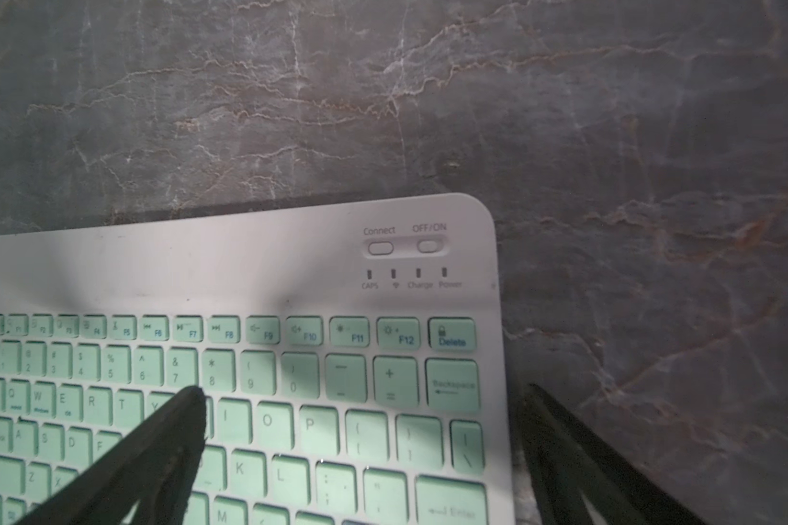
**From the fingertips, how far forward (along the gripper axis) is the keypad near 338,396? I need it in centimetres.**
1.2 centimetres

